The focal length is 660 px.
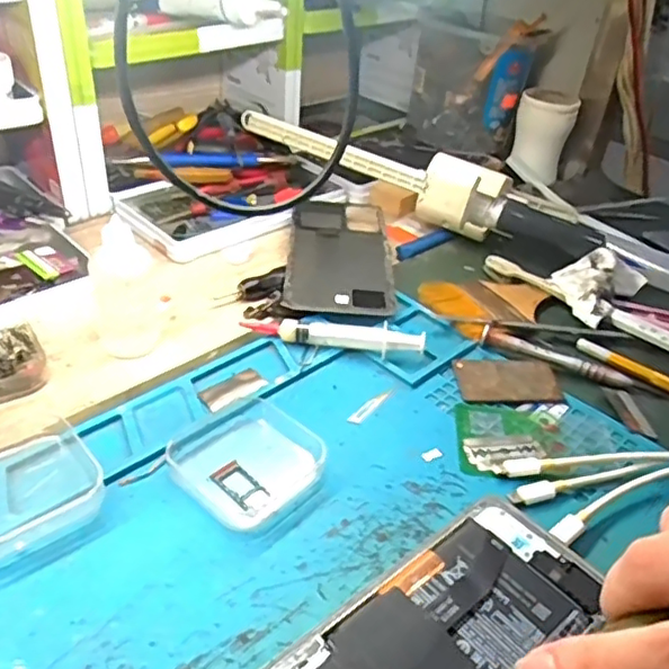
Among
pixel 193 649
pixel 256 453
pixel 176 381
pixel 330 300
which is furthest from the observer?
pixel 330 300

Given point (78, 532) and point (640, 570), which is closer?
point (640, 570)

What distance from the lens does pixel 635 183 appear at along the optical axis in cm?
63.6

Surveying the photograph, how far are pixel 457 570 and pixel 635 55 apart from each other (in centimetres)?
45.4

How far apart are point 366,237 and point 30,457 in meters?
0.285

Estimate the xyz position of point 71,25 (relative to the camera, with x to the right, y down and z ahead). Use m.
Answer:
(-0.176, -0.207, 0.443)

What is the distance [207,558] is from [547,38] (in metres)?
0.570

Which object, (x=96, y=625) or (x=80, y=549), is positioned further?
(x=80, y=549)

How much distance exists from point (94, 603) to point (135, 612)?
0.017 meters

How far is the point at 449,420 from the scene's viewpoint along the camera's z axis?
1.203ft

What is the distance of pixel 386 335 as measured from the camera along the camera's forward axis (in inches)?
15.67

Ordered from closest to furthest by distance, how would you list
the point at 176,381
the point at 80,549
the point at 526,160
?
the point at 80,549, the point at 176,381, the point at 526,160

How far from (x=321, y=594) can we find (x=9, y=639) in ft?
0.395

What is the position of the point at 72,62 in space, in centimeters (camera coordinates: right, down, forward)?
(-18.1, -18.8, 45.7)

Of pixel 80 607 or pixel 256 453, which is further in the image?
pixel 256 453

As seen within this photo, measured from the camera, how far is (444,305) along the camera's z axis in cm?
44.6

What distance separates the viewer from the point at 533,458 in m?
0.339

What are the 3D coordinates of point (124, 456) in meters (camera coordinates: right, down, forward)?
(-0.103, 0.060, 0.325)

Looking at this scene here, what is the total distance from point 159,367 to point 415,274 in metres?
0.212

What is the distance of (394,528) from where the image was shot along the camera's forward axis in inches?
12.05

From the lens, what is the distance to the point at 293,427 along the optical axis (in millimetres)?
336

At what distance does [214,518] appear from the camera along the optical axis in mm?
301

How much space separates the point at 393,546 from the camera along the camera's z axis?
298 millimetres
